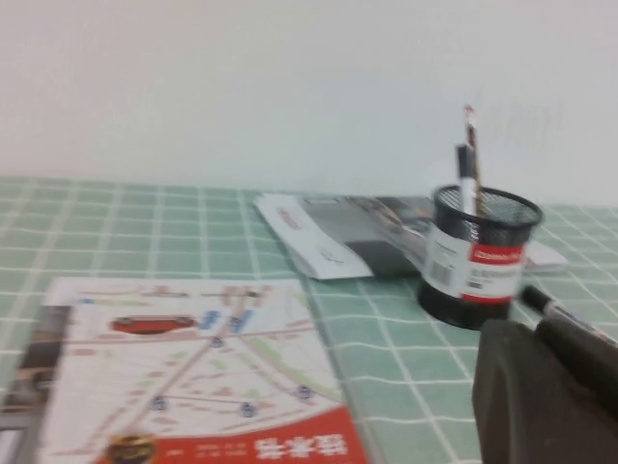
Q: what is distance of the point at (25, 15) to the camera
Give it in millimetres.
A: 684
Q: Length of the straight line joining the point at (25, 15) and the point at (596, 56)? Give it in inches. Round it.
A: 29
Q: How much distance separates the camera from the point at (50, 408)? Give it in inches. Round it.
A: 14
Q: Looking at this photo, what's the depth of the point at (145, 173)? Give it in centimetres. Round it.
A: 79
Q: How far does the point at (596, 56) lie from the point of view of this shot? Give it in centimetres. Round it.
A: 80
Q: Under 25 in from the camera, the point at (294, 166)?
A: no
